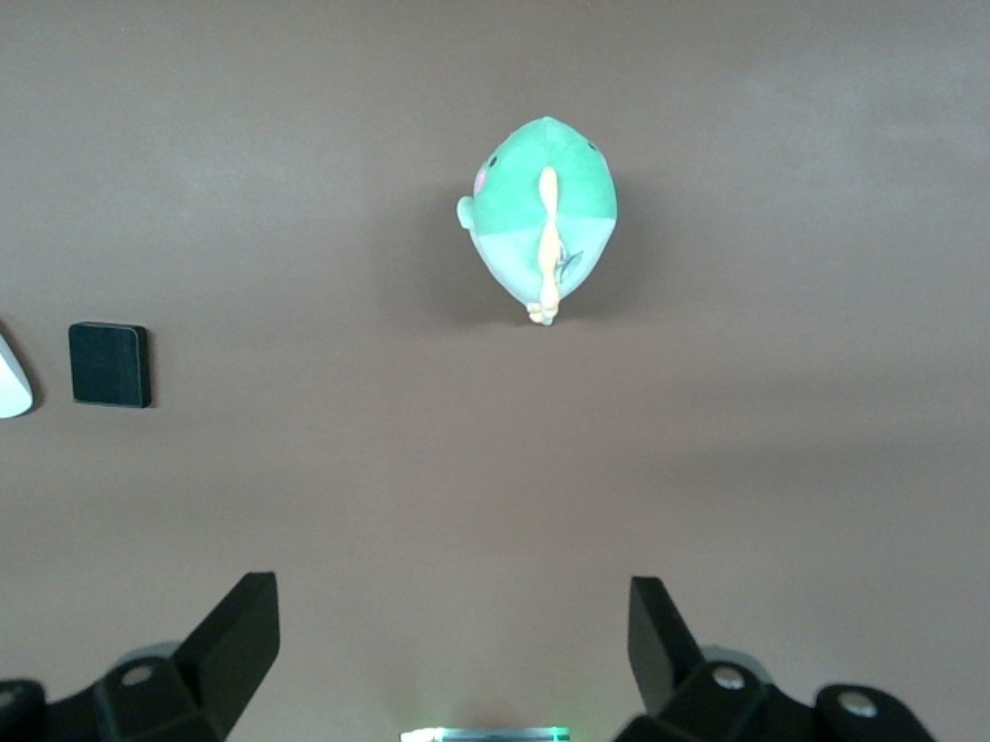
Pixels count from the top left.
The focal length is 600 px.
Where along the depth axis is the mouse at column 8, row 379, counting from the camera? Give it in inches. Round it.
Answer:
The depth is 24 in.
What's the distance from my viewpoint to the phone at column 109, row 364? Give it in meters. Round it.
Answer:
Depth: 0.60 m.
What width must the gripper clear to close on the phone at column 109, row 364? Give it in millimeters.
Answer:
Probably around 78 mm.
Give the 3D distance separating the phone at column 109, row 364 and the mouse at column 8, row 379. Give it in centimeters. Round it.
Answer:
Looks like 11 cm.
